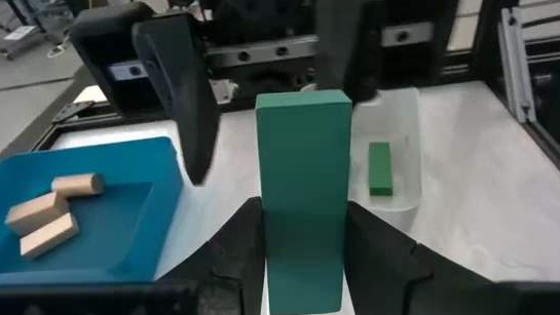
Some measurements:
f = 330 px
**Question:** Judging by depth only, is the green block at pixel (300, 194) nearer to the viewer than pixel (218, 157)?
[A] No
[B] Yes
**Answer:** B

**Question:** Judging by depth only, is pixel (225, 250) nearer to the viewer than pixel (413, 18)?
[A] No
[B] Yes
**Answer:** B

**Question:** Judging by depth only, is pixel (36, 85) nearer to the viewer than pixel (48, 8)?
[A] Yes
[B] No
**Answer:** A

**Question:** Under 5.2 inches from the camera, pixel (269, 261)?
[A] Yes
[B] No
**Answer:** A

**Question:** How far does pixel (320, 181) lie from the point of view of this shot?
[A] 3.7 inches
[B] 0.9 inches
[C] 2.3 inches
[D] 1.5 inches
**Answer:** A

